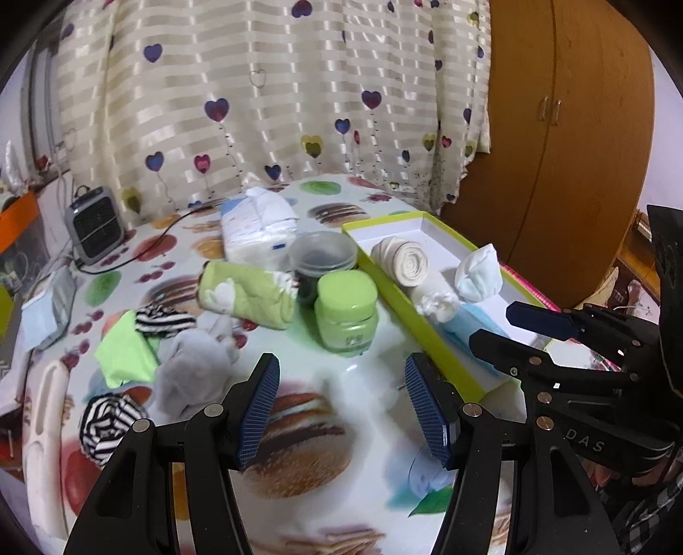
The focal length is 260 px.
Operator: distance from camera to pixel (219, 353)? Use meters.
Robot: roughly 0.188 m
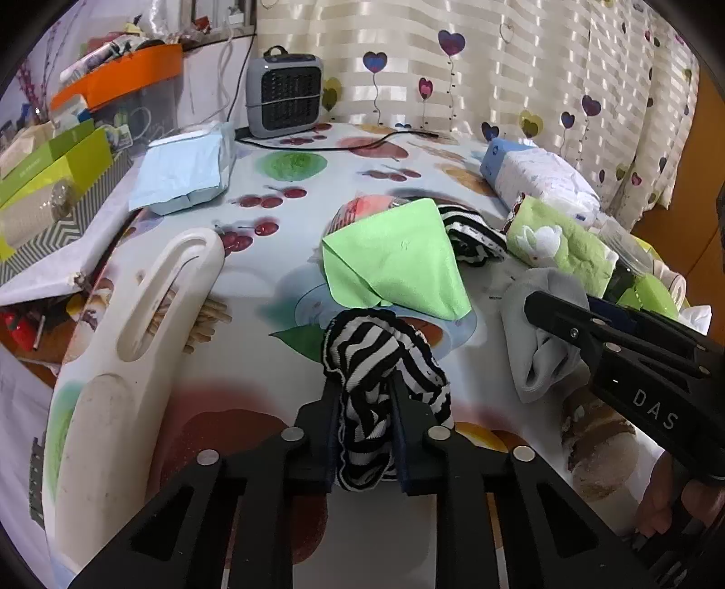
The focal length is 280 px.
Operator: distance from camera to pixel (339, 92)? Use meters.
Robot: roughly 0.411 m
